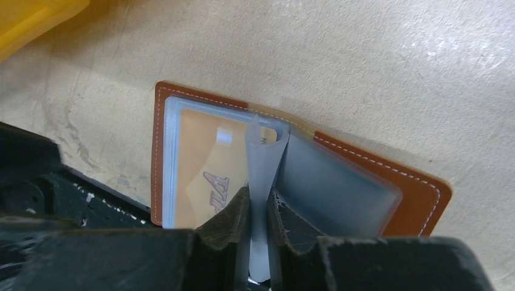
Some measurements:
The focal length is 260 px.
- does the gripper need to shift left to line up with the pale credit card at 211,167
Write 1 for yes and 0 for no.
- 1
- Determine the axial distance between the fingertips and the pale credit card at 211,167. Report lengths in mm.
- 14 mm in the pointing direction.
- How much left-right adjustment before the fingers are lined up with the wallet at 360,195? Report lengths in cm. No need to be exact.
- 5 cm to the right or so.
